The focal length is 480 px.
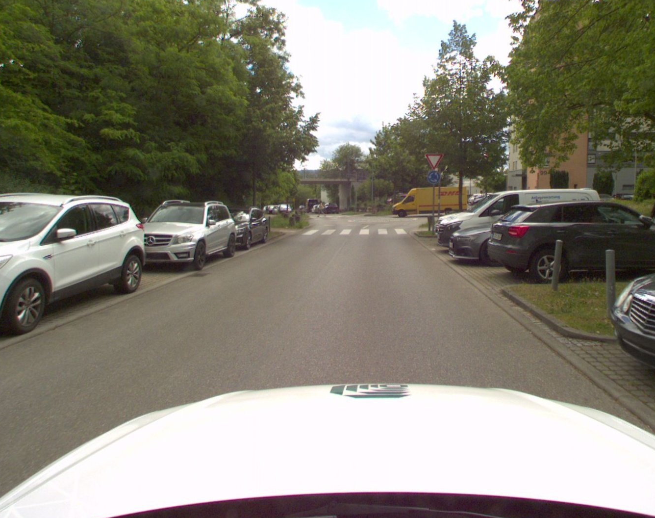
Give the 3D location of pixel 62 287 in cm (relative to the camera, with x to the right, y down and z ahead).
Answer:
(-357, 35, 685)

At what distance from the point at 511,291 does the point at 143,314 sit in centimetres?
566

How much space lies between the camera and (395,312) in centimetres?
694

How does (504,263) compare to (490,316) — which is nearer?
(490,316)

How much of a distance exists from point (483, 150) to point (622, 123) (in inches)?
279

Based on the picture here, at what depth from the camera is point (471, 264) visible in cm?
1150

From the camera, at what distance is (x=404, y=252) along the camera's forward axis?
49.4 ft

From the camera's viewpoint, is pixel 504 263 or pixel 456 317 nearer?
pixel 456 317

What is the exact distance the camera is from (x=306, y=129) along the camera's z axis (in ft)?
73.1

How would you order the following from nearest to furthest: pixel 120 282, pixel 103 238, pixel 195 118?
pixel 103 238
pixel 120 282
pixel 195 118

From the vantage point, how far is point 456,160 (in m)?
21.0

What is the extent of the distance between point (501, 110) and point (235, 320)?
58.9ft

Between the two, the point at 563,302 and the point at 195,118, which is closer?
the point at 563,302

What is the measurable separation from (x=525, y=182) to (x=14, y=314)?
68.4 metres

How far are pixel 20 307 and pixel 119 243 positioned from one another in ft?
7.61

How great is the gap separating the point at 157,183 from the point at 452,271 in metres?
12.0

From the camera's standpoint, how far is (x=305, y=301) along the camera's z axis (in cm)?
785

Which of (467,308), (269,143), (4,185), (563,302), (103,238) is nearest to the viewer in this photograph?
(563,302)

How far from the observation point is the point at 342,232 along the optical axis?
25.6 metres

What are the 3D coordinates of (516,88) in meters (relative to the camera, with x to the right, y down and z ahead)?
(2.81, -2.48, 6.61)

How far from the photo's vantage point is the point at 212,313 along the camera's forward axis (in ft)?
24.0

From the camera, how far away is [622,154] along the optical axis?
21.3 metres

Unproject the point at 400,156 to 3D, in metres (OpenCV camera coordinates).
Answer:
(8.47, -11.55, 52.91)
